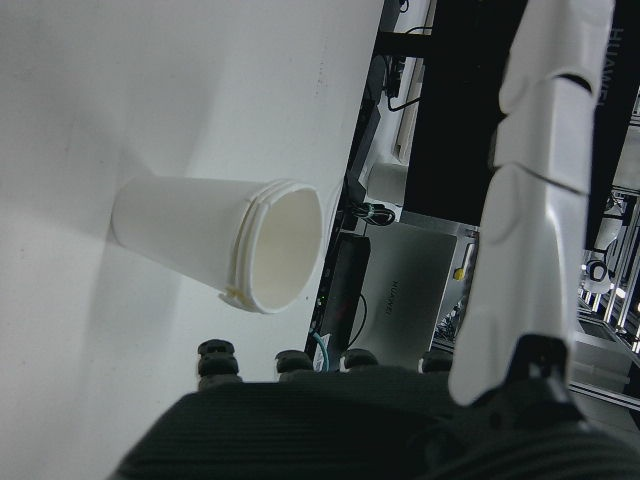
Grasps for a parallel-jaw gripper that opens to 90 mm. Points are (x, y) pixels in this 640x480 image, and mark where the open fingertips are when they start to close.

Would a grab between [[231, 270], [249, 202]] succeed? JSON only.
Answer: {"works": false, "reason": "too_narrow"}

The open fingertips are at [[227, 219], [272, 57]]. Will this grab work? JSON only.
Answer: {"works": false, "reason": "finger_hits_object"}

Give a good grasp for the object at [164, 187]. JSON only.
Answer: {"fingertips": [[219, 309], [261, 164]]}

